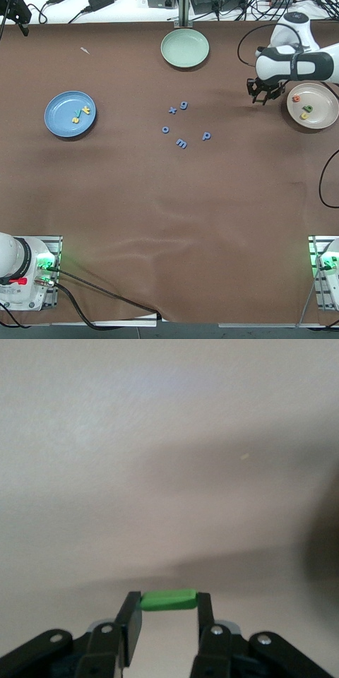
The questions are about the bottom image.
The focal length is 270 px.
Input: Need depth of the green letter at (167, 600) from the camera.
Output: 14.9 centimeters, roughly.
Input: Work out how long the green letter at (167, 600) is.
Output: About 3.2 centimeters, I think.
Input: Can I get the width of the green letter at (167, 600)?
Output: 1.1 centimeters wide.
